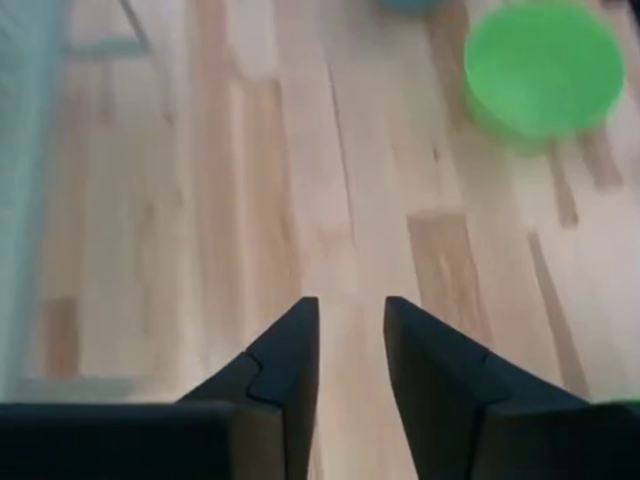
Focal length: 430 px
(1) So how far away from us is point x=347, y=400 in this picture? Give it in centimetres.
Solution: 30.9
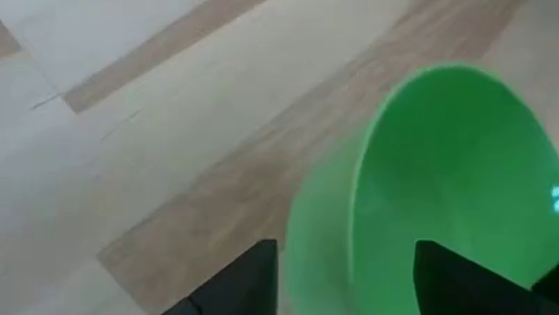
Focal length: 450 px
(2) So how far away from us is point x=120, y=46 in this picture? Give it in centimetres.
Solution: 18.0
